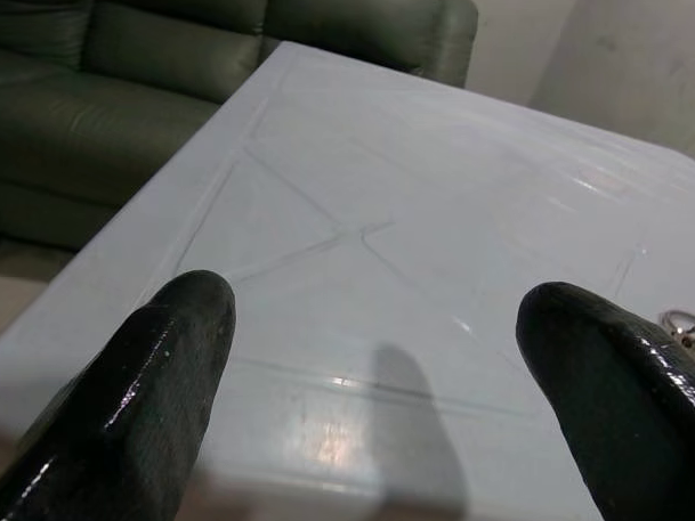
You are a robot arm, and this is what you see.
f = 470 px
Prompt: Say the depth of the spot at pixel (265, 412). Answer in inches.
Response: approximately 4.8 inches

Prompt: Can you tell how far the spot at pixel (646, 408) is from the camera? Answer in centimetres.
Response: approximately 6.5 centimetres

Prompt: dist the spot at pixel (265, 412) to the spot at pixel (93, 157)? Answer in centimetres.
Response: approximately 102.5 centimetres

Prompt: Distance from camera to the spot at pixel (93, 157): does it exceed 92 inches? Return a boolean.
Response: false

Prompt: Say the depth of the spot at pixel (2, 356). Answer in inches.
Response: approximately 4.4 inches

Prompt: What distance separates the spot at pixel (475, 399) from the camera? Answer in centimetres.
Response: approximately 14.9 centimetres

